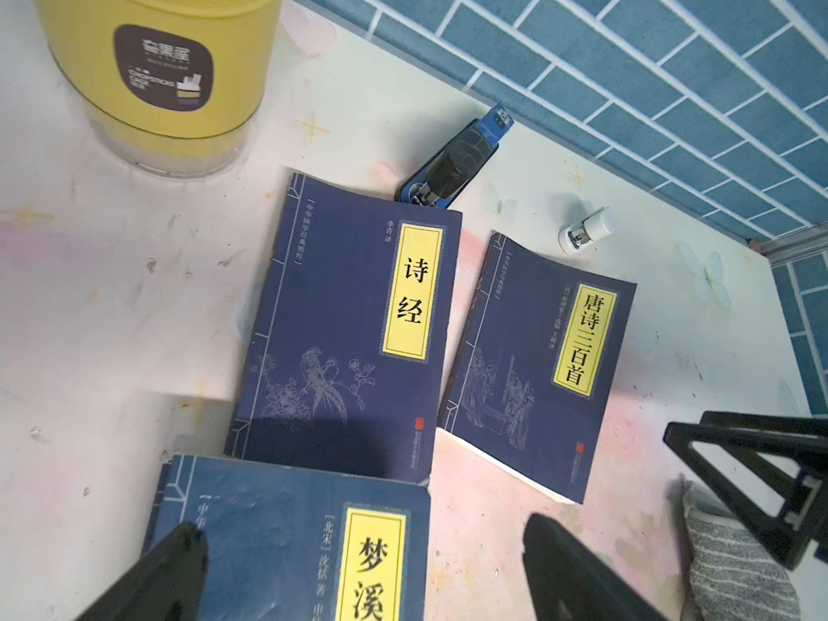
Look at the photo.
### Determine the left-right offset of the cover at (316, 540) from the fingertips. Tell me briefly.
For the cover at (316, 540): 2.3 cm to the left.

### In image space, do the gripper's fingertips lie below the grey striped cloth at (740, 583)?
No.

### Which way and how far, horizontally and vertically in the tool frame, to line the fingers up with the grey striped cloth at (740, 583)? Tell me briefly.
You'd move 31.7 cm to the right and 23.6 cm down.

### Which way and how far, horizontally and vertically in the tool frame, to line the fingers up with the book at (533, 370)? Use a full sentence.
Move the gripper 14.2 cm to the right and 8.8 cm down.

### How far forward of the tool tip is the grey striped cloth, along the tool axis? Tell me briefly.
11.6 cm in the pointing direction.

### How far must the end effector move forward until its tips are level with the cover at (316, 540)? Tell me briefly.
4.9 cm from the fingertips.

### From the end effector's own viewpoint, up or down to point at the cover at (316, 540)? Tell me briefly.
The gripper should go down.

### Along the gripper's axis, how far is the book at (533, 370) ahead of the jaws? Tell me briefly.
Approx. 19.2 cm.

